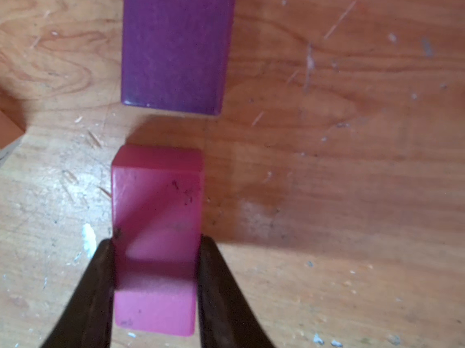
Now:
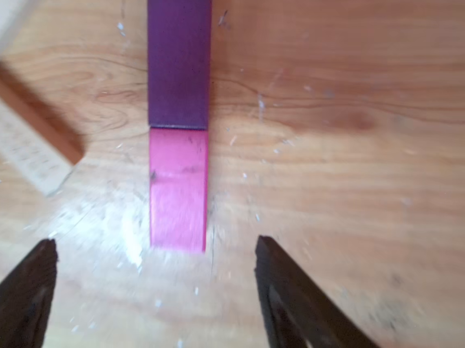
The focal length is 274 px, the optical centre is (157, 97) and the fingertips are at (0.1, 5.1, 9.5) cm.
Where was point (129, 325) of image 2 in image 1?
out of view
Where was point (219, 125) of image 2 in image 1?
[237, 94]
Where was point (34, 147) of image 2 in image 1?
out of view
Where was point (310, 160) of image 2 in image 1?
[377, 156]
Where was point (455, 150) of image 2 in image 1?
out of view
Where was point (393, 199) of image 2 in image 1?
out of view
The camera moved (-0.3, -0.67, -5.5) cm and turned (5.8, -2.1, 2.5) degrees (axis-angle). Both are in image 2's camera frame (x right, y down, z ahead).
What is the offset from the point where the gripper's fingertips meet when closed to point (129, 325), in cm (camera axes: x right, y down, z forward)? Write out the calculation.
Match in image 1: out of view, so can't triangulate
Depth ≈ 17.2 cm
Right of the camera ≈ -1.7 cm
Down from the camera ≈ 13.4 cm
Offset = (right, down, depth) − fingertips = (-1.7, 13.4, 17.2) − (0.1, 5.1, 9.5) = (-1.8, 8.3, 7.7) cm
Between the fingers? no
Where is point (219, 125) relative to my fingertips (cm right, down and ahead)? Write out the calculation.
Match in image 1: (237, 94)
Lens distortion: small
With the camera's turn undone = (237, 94) rotated by (-5.8, 2.1, -2.5) degrees = (249, 118)
Shift in x = 249 − 219 = 30 px
Pixels from centre = 249 − 157 = 92 px
Depth = (focal length × move right − pixels from centre × move ahead) ÷ shift = (274 × (-0.3) − 92 × (-5.5)) ÷ 30 = (-82.2 − (-506)) ÷ 30 = 423.8 ÷ 30 = 14.1 cm
Right of the camera = (x − centre x) × depth ÷ focal length = (219 − 157) × 14.1 ÷ 274 = 3.2 cm
Down from the camera = (y − centre y) × depth ÷ focal length = (125 − 97) × 14.1 ÷ 274 = 1.4 cm
Offset = (right, down, depth) − fingertips = (3.2, 1.4, 14.1) − (0.1, 5.1, 9.5) = (3.1, -3.7, 4.6) cm
Between the fingers? no
